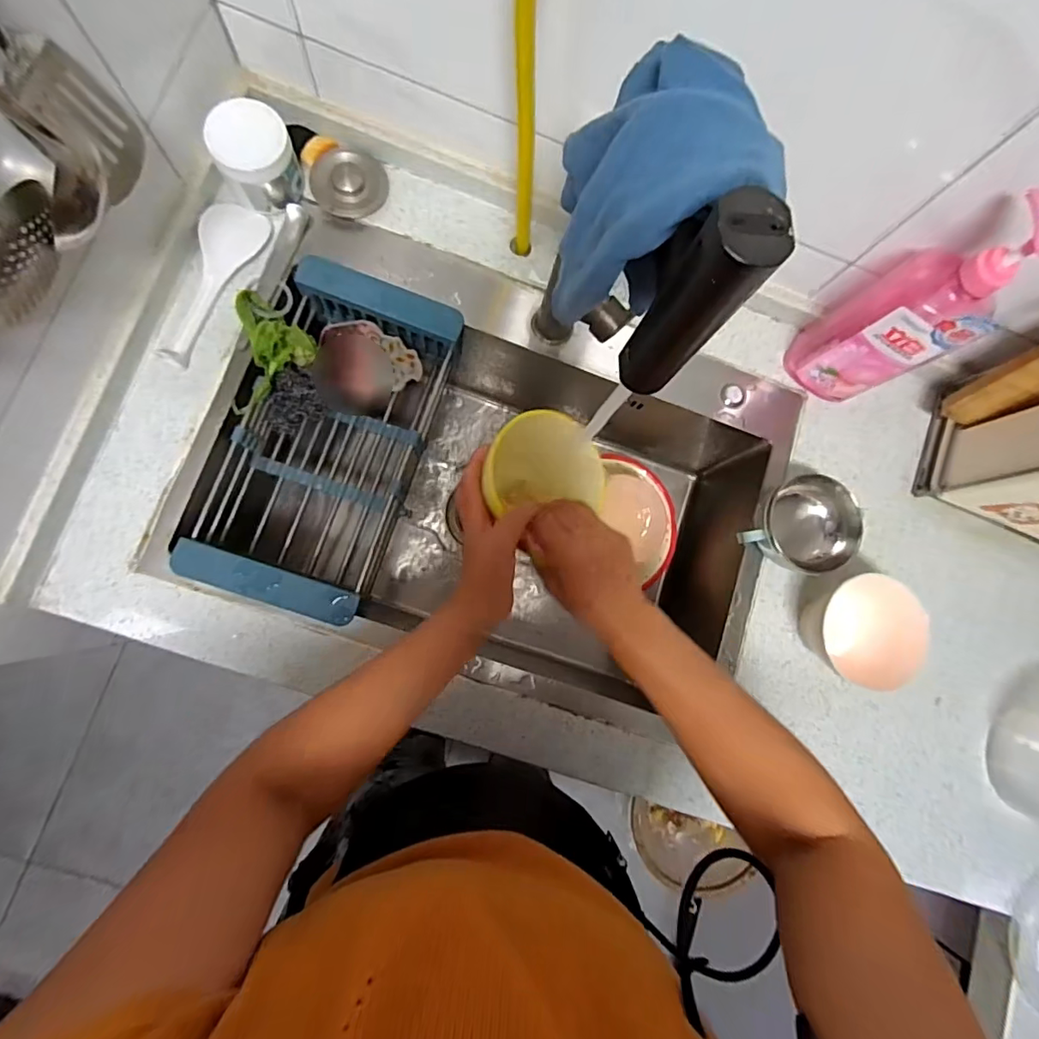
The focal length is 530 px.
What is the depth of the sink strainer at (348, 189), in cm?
60.9
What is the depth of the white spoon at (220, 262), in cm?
57.7
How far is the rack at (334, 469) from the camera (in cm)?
62.9
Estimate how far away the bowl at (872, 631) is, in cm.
58.8
